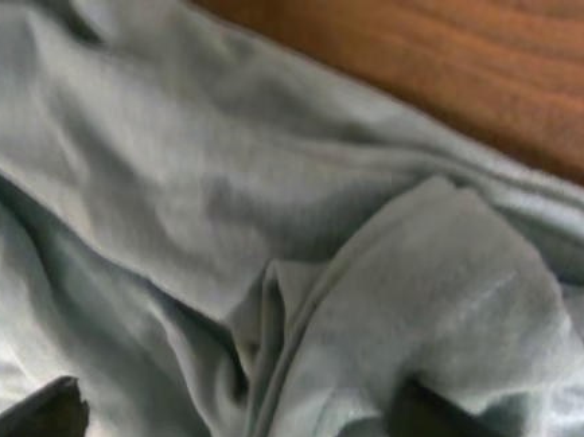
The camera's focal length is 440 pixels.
The cloth located at (131, 207) is located 48 millimetres from the end effector's fingertips.
